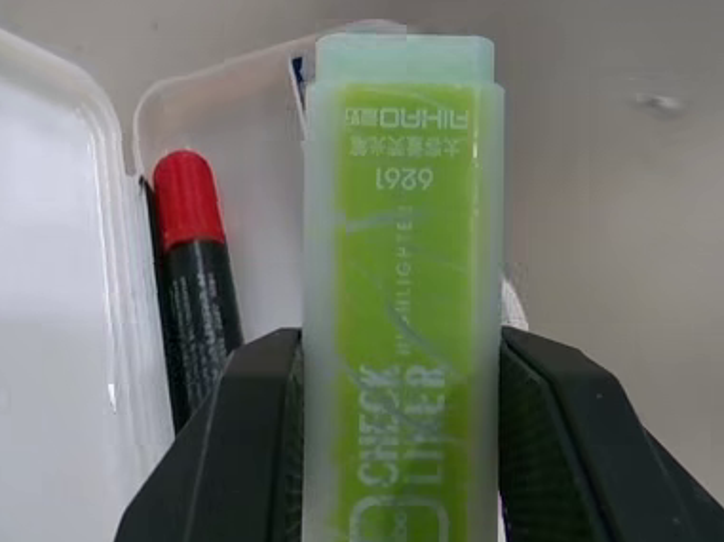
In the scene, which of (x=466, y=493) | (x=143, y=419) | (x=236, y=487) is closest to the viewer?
(x=236, y=487)

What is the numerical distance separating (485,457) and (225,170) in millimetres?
158

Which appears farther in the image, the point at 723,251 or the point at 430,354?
the point at 723,251

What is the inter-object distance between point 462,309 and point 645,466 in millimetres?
31

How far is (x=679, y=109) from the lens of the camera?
208 mm

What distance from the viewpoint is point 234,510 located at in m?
0.062

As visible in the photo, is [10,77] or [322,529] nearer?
[322,529]

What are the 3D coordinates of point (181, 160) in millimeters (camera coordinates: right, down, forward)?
(-52, -32, 215)

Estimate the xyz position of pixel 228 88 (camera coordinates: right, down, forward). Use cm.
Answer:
(-4.2, -5.8, 24.0)

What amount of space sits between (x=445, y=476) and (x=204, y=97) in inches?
7.20

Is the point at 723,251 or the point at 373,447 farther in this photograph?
the point at 723,251

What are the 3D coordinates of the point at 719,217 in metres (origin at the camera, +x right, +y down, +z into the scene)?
(0.091, -0.013, 0.192)

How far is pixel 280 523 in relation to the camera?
6.1cm

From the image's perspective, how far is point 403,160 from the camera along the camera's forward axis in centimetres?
9.4

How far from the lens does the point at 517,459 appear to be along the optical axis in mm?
82

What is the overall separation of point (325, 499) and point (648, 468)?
38 mm

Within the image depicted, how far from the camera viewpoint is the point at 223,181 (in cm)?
22.4

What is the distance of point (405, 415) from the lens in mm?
88

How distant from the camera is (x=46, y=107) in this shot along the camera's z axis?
0.205 metres

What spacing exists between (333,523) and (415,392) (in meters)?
0.018

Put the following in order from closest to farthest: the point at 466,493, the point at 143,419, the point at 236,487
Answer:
the point at 236,487 < the point at 466,493 < the point at 143,419

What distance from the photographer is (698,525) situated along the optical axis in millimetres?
61
